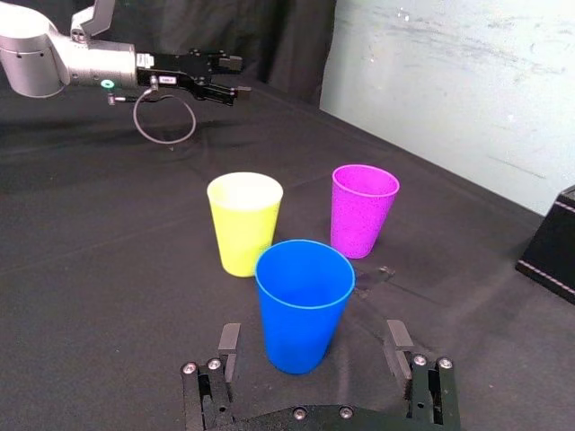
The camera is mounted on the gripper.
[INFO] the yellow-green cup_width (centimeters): 5.4
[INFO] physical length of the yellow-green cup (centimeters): 9.5
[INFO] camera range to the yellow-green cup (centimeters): 28.2
